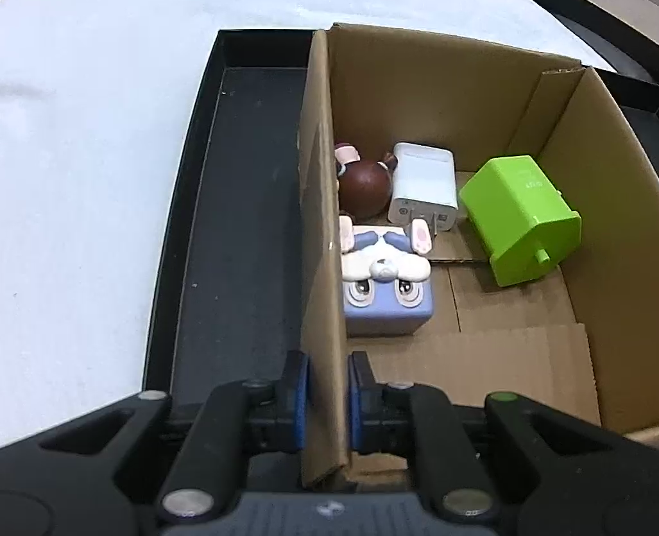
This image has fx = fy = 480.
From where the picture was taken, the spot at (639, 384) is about 18.1 cm away.
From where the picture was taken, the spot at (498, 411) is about 8.8 cm away.
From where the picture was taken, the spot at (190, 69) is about 33.8 cm away.
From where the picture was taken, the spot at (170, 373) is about 21.1 cm away.
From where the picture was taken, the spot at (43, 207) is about 26.0 cm away.
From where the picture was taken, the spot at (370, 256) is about 19.7 cm away.
